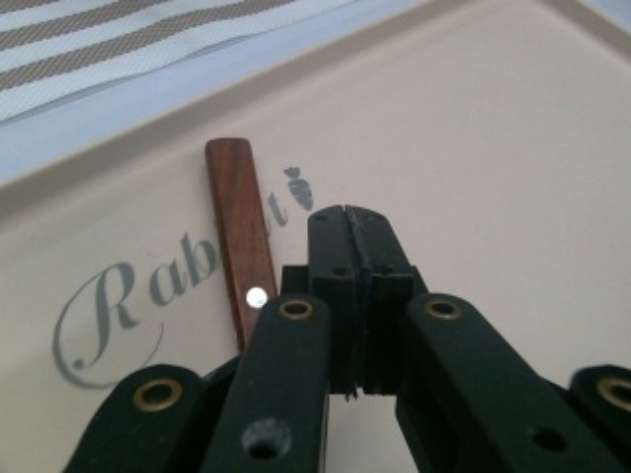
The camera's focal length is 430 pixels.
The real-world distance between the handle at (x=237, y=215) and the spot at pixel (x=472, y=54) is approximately eighteen centimetres.
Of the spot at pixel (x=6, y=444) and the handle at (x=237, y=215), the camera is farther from the handle at (x=237, y=215).
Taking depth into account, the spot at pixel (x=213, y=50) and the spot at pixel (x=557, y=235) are seventeen centimetres apart.
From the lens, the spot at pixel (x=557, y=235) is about eighteen centimetres away.
